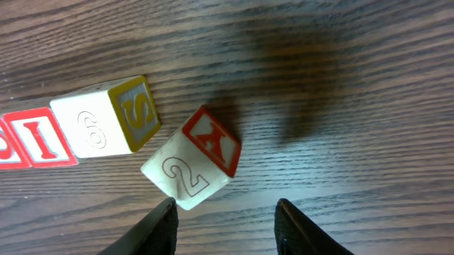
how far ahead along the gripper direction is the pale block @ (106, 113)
about 1.4 cm
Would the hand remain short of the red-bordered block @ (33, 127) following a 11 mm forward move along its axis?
yes
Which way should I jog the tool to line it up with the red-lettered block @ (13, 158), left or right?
left
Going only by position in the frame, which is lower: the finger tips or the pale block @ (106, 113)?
the finger tips
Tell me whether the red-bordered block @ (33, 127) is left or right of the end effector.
left
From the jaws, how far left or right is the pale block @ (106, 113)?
4.8 cm to the left
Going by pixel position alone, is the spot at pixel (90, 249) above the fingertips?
no
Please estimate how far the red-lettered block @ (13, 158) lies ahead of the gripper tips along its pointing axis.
about 2.6 cm
